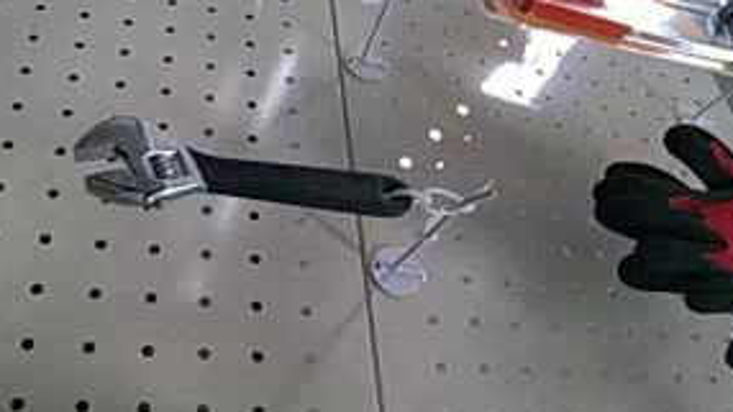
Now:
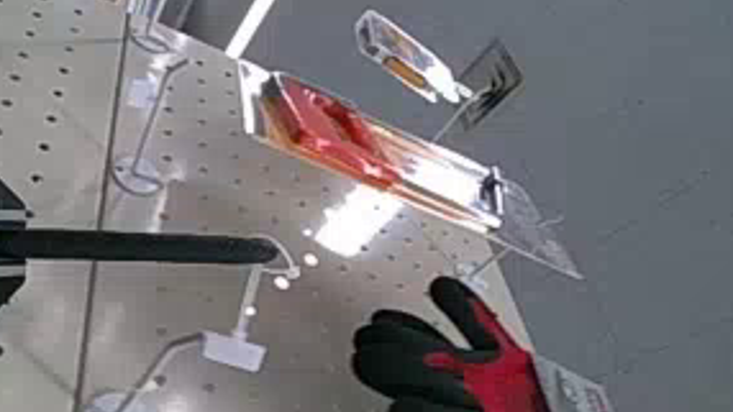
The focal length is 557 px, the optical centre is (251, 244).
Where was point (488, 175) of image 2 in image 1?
[726, 6]
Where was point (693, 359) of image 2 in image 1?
out of view
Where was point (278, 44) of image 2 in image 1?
out of view
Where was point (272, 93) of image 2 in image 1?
out of view
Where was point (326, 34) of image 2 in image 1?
out of view
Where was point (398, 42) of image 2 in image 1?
out of view
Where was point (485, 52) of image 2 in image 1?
out of view
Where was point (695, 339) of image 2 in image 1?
out of view
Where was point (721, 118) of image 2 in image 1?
out of view
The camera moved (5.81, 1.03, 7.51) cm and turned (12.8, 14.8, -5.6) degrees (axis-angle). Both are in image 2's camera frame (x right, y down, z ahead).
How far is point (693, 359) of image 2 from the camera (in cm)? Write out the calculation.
In image 1: out of view, so can't triangulate
Depth ≈ 114.9 cm
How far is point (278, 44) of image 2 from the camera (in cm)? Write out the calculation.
In image 1: out of view, so can't triangulate
Depth ≈ 290.0 cm
